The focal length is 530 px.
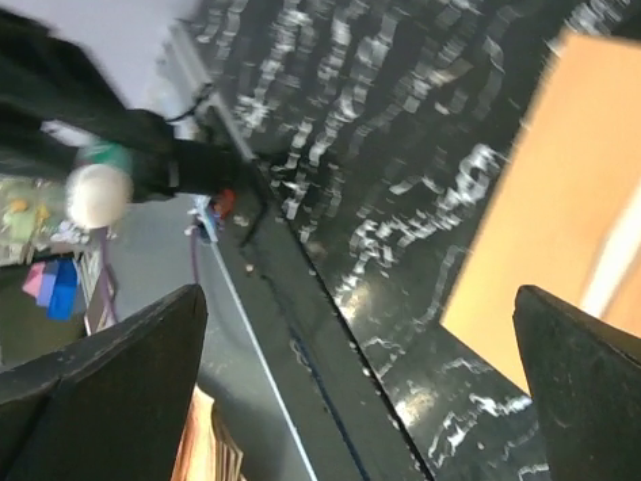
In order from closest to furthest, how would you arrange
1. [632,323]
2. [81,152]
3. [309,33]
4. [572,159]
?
[81,152], [632,323], [572,159], [309,33]

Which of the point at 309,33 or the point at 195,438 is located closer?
the point at 309,33

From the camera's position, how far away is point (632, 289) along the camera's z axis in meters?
0.288

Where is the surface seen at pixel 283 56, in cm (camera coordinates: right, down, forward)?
(-3.9, -20.1, 57.8)

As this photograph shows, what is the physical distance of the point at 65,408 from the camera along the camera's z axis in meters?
0.083

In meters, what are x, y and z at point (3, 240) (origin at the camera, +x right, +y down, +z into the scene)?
(-0.494, -0.001, 0.869)

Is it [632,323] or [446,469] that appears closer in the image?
[632,323]

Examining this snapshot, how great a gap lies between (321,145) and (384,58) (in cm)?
10.6

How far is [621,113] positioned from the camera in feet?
0.969

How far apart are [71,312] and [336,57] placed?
2332 millimetres

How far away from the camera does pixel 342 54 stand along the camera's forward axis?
50.1 cm

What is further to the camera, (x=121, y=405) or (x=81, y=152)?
(x=81, y=152)

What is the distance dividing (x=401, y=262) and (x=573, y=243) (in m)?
0.147

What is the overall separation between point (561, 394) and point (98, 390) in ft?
0.297

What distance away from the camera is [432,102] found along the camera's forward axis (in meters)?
0.411

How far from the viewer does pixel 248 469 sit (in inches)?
23.17

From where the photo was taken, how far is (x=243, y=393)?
23.77 inches

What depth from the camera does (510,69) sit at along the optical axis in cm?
35.6

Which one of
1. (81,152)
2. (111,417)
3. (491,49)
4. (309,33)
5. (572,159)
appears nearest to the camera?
(111,417)

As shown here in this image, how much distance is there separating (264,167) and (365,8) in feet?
0.671

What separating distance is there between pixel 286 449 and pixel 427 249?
0.264m

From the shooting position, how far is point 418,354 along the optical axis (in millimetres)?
413

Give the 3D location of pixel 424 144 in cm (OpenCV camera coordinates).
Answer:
(8.3, -7.7, 41.5)
